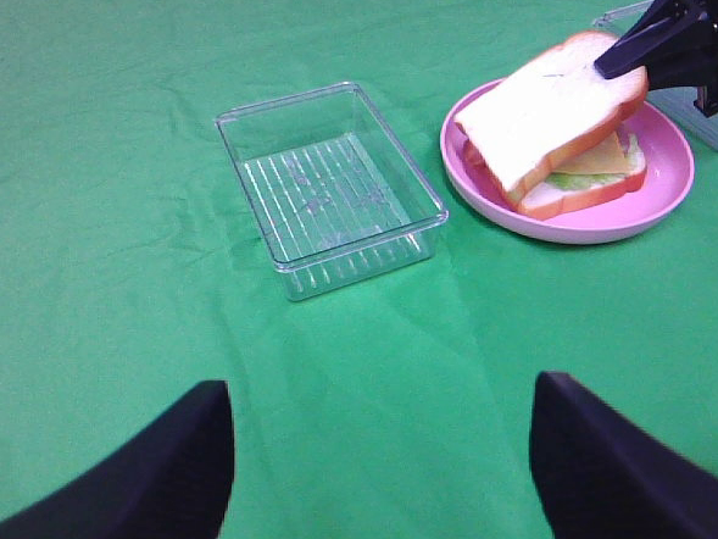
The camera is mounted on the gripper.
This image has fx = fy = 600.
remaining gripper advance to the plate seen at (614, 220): 0.368 metres
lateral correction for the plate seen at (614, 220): Right
